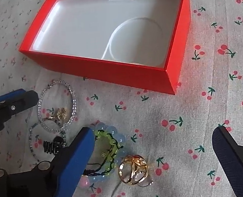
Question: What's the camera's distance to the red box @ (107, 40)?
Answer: Estimated at 16.1 cm.

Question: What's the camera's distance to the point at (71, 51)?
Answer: Estimated at 17.4 cm.

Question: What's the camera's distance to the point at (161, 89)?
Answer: Estimated at 15.1 cm.

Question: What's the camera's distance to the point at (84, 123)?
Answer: Estimated at 18.9 cm.

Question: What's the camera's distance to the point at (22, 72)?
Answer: Estimated at 24.4 cm.

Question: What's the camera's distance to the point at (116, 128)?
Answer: Estimated at 17.5 cm.

